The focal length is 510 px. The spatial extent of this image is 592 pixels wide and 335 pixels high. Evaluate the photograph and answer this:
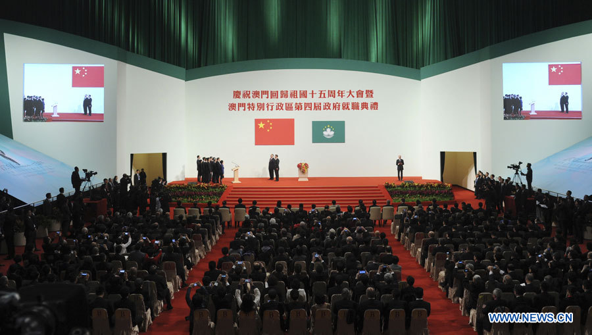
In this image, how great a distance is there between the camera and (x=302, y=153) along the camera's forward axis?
23.9 meters

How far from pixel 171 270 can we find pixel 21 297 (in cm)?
725

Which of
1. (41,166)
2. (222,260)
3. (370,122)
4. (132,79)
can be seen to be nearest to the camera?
(222,260)

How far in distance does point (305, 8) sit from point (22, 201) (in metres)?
17.7

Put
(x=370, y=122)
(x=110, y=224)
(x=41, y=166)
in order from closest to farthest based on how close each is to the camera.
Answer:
(x=110, y=224) → (x=41, y=166) → (x=370, y=122)

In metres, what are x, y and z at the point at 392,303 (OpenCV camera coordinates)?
(1.33, 1.87, 7.04)

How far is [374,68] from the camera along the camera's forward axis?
24.0 meters

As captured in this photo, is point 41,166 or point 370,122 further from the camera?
point 370,122

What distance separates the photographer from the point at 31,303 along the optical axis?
2.36 meters

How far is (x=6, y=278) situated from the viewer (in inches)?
281

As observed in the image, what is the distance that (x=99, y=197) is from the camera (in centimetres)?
1564

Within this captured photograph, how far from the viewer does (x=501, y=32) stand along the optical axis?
922 inches

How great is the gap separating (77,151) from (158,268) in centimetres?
1077

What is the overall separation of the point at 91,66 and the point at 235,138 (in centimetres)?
756

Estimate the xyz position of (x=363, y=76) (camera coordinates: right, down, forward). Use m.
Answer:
(3.17, -4.27, 23.95)

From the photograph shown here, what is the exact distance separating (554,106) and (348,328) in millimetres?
14604

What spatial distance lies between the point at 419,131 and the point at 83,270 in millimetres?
18633

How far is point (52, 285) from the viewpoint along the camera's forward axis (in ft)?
8.43

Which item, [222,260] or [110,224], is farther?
[110,224]

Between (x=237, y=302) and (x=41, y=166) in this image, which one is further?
(x=41, y=166)

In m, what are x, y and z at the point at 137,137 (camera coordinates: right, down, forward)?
(-6.37, -1.22, 20.52)

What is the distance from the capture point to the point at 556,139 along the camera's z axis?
18328mm

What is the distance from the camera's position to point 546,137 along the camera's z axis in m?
18.4
